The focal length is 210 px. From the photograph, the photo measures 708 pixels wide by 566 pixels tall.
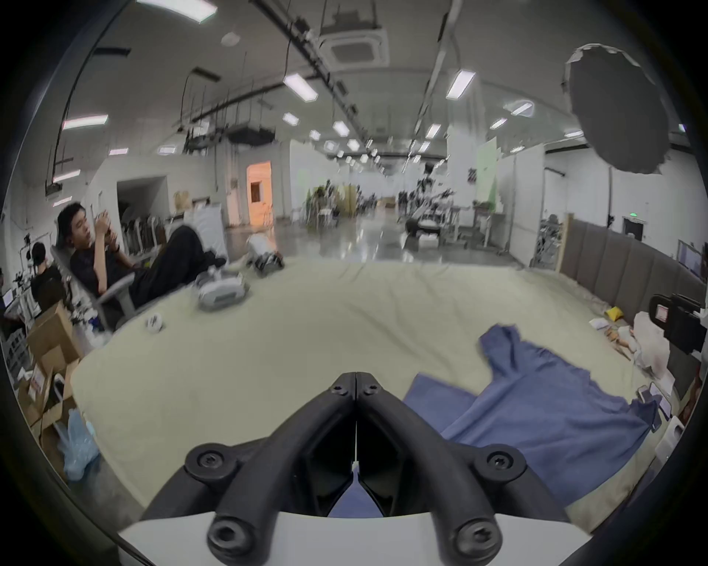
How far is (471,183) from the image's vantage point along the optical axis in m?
4.658

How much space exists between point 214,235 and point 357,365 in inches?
99.82

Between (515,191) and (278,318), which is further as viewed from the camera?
(515,191)

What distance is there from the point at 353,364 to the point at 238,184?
316.67 inches

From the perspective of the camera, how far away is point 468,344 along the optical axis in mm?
424

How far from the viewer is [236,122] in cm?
472.0

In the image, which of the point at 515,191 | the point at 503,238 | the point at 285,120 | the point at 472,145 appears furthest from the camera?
the point at 285,120

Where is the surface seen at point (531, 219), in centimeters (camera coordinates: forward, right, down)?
(209.0, 240.5, -87.0)

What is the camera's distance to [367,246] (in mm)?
3506

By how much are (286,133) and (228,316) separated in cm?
772.6

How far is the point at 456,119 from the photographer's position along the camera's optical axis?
4152 millimetres

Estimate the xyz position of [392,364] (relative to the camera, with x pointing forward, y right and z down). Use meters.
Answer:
(0.382, 0.074, 0.158)

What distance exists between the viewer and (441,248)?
10.786 feet

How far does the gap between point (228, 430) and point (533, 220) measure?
10.907 feet

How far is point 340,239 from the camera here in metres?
4.043

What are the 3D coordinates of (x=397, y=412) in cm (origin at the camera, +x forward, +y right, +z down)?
(7.3, 1.7, 5.2)

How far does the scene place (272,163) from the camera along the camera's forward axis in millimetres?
5912

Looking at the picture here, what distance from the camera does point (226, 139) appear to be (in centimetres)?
511.6

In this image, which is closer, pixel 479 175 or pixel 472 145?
pixel 479 175

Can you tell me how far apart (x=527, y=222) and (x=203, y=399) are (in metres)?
3.491

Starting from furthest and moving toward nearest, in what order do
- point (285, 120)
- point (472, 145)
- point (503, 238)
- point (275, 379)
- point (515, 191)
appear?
point (285, 120) > point (472, 145) > point (503, 238) > point (515, 191) > point (275, 379)

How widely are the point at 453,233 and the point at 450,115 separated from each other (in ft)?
12.144

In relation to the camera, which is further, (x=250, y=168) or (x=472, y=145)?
(x=250, y=168)
